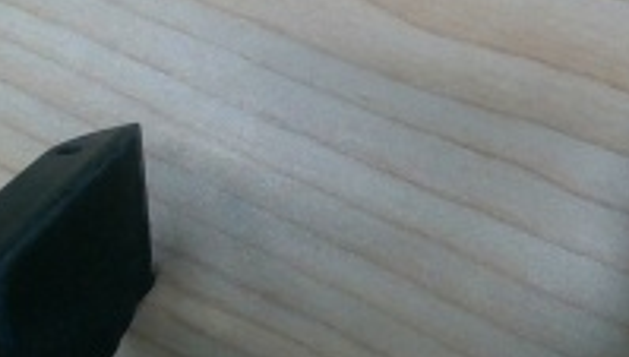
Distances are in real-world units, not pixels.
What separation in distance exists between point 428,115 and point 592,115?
2.7 cm

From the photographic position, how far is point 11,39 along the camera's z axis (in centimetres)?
12.3

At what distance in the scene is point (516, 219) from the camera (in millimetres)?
103

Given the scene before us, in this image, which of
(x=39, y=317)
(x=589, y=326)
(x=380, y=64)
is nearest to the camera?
(x=39, y=317)

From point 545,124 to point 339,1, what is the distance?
4.2cm

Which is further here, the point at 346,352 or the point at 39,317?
the point at 346,352

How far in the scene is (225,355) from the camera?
3.86 inches

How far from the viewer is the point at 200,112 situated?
0.11 m

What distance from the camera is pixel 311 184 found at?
10.8 cm

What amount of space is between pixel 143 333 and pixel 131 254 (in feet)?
0.06

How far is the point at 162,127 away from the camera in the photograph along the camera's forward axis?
0.373 ft

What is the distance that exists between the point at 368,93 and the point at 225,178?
27 mm

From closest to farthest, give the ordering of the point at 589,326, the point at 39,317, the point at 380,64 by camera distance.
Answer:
the point at 39,317
the point at 589,326
the point at 380,64

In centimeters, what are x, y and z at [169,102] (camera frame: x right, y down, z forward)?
(-2.4, -1.3, 11.5)

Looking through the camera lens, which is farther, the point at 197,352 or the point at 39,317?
the point at 197,352

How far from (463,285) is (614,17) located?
2.26 inches

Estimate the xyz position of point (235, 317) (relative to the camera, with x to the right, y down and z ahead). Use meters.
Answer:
(-0.011, 0.020, 0.100)

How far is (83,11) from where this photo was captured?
124 mm

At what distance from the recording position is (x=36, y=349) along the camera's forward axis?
0.07 meters

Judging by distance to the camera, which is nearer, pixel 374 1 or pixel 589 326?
pixel 589 326

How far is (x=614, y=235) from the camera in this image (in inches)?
3.99

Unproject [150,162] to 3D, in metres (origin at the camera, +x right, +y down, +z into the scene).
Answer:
(-0.026, -0.003, 0.111)
